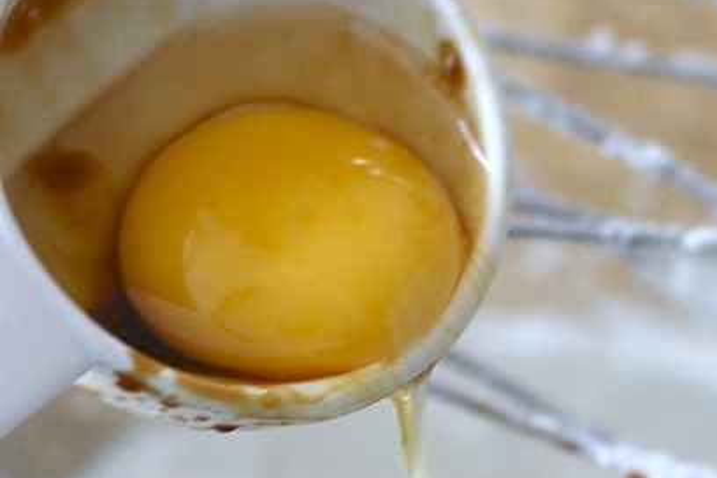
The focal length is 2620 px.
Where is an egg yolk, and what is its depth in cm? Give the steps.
Pixel: (287, 243)
Endpoints: (118, 236), (463, 253)
Span in the image = √((463 − 118)² + (253 − 236)²) = 345 px
True span ≈ 3.7 cm
Distance = focal length × true span / span in the image = 2620 × 3.7 / 345 = 28.1 cm
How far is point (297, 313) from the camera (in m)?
0.278
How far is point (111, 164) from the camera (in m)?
0.284
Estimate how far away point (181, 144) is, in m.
0.284
